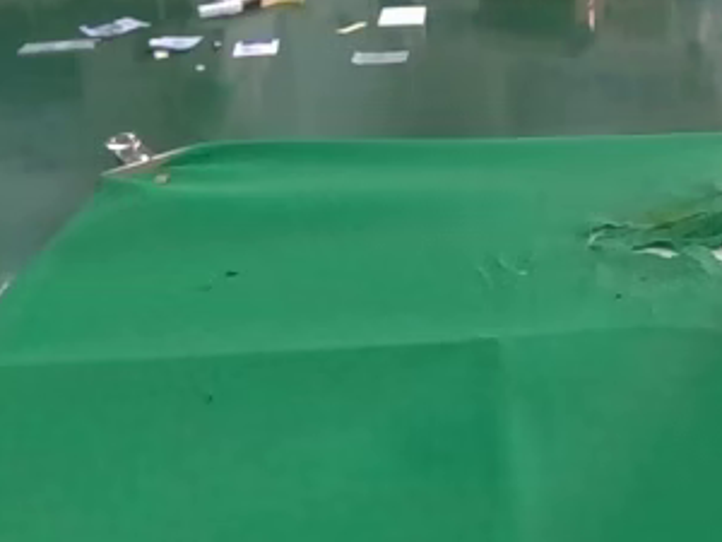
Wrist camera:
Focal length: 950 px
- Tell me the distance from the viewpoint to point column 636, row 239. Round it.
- About 61 cm.
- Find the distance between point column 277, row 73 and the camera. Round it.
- It's 315 cm away.
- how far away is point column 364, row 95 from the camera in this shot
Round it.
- About 294 cm from the camera.
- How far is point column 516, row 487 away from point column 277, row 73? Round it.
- It's about 284 cm.
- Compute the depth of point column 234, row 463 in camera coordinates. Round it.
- Around 47 cm.
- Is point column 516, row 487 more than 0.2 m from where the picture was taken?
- Yes.
